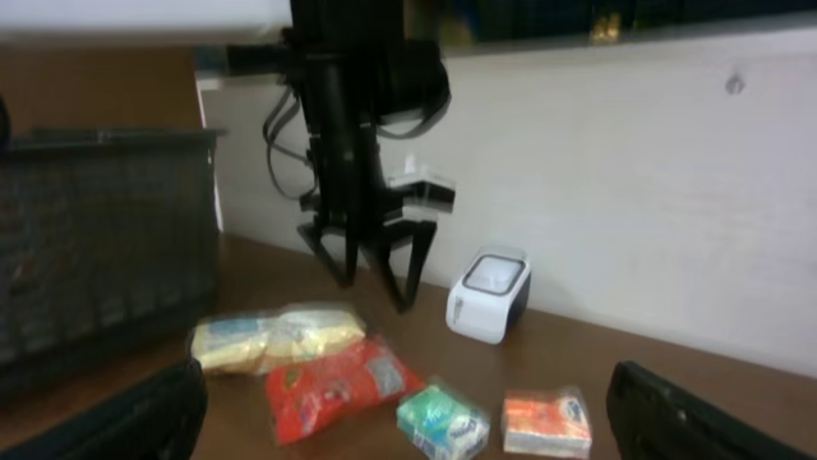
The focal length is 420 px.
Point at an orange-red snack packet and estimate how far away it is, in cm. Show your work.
Pixel: (324, 389)
Edge pixels: (272, 410), (398, 359)
Apparent size = √((398 − 272)² + (410 − 359)²) = 136 px
Actual size ≈ 13.9 cm
Distance from the camera = focal length × actual size / apparent size = 420 × 13.9 / 136 = 42.9 cm
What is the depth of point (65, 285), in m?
0.473
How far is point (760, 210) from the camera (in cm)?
48.6
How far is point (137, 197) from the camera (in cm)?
51.6
